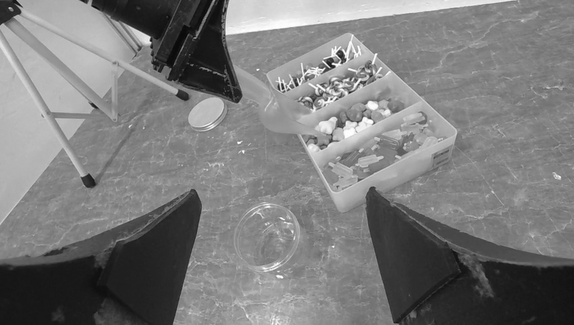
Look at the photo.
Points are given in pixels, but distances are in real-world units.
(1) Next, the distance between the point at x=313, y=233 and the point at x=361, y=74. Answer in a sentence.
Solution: As the crow flies, the point at x=313, y=233 to the point at x=361, y=74 is 10.8 in.
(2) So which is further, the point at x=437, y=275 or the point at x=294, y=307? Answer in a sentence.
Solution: Comparing the point at x=437, y=275 with the point at x=294, y=307, the object at greater depth is the point at x=294, y=307.
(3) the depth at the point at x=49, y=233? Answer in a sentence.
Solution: From the viewpoint of this photo, the point at x=49, y=233 is 21.9 in away.
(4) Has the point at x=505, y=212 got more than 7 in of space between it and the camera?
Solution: Yes.
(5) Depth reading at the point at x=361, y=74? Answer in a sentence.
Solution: Looking through the camera, the point at x=361, y=74 is about 19.1 in away.
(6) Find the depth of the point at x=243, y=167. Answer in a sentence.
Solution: The point at x=243, y=167 is at a depth of 19.7 in.
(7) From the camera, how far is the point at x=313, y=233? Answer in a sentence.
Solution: From the lens, the point at x=313, y=233 is about 15.5 in away.
